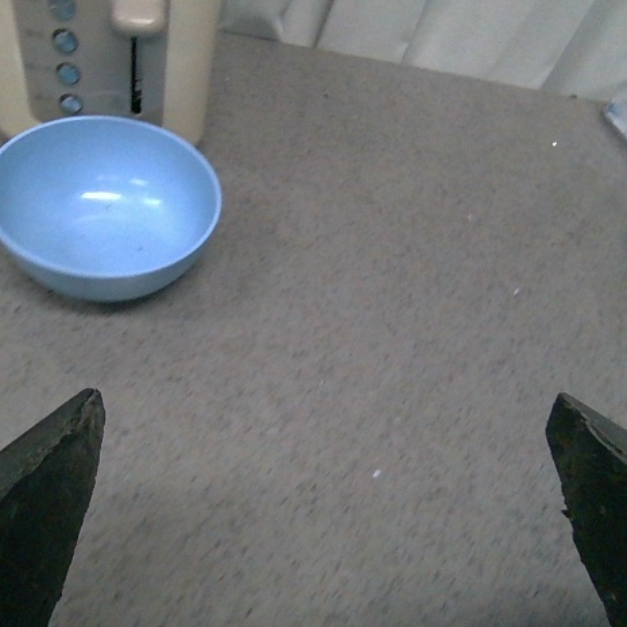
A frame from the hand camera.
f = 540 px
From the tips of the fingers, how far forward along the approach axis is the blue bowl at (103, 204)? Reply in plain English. Only counting the approach direction, the blue bowl at (103, 204) is forward of the fingertip plane by 0.280 m.
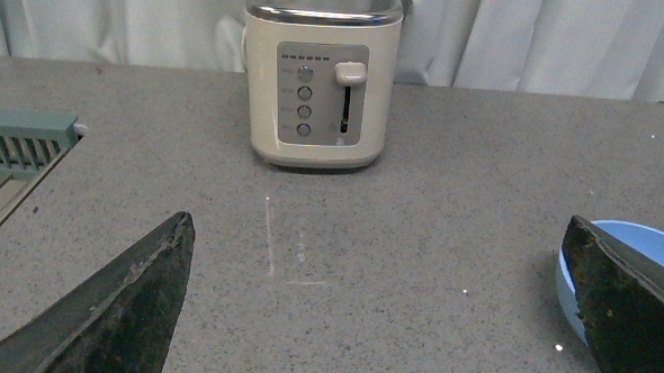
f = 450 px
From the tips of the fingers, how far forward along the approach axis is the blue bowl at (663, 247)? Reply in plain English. Only counting the approach direction, the blue bowl at (663, 247) is forward of the fingertip plane by 0.199 m.
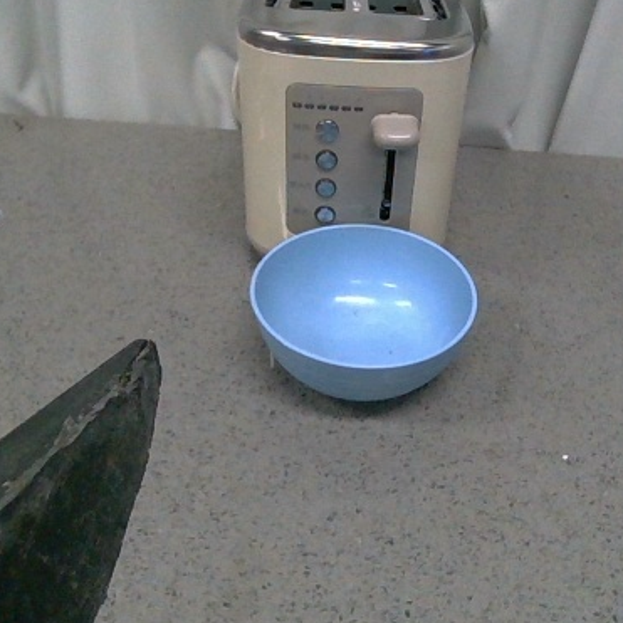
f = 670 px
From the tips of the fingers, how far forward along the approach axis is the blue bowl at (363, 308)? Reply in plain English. Only counting the approach direction, the blue bowl at (363, 308) is forward of the fingertip plane by 0.300 m.
